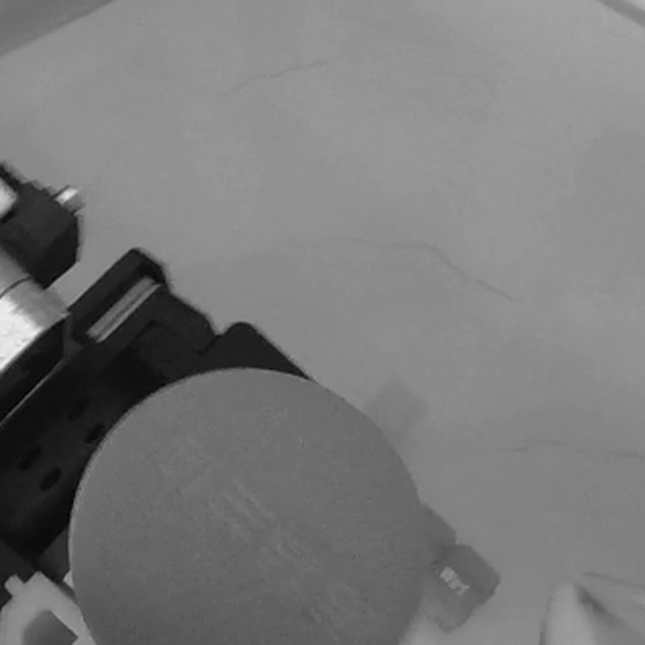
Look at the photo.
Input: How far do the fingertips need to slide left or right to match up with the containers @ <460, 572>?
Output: 12.1 cm to the right
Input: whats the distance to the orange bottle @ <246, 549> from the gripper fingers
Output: Approximately 0.8 cm
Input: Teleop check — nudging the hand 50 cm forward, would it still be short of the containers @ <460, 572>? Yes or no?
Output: No
